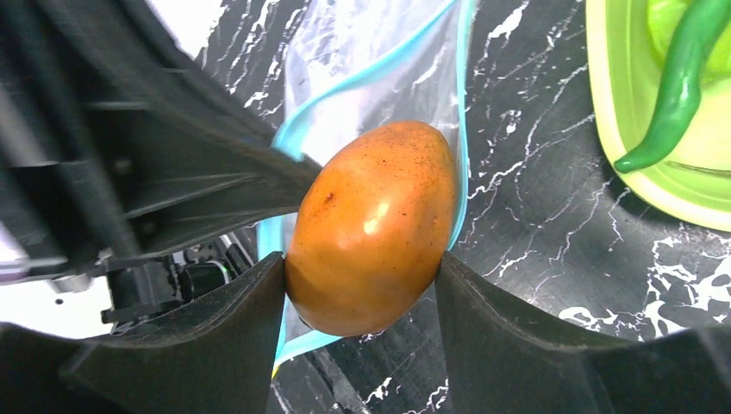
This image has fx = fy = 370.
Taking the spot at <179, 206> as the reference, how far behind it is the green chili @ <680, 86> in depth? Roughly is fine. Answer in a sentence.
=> The additional distance from the camera to the green chili @ <680, 86>, beyond the spot at <179, 206>, is 3cm.
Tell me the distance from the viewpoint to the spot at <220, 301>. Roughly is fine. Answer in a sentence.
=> The z-distance from the camera to the spot at <220, 301> is 9cm.
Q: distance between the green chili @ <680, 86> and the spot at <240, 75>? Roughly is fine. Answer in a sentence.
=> The distance of the green chili @ <680, 86> from the spot at <240, 75> is about 46cm.
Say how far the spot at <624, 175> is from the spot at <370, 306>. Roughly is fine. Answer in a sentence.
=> The distance separating the spot at <624, 175> and the spot at <370, 306> is roughly 15cm.
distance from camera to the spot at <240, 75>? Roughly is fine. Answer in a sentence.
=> As far as I can tell, the spot at <240, 75> is 49cm from the camera.
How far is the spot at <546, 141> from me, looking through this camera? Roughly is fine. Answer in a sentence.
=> The spot at <546, 141> sits 28cm from the camera.
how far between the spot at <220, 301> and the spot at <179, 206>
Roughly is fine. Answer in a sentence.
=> The Euclidean distance from the spot at <220, 301> to the spot at <179, 206> measures 7cm.
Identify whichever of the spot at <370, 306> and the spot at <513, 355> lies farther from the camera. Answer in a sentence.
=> Given the spot at <370, 306> and the spot at <513, 355>, the farther one from the lens is the spot at <370, 306>.
